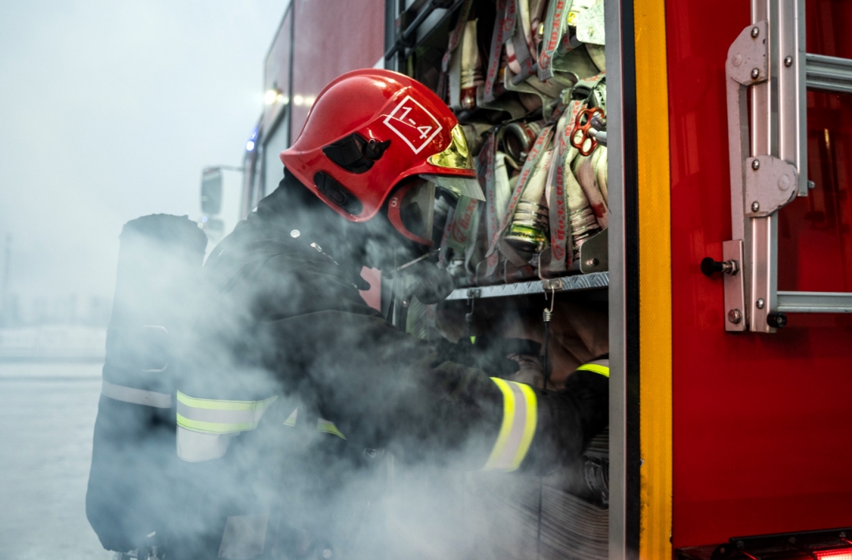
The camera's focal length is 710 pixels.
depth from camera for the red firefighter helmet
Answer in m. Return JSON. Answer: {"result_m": 1.35}
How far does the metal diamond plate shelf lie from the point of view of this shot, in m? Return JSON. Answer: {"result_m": 1.34}
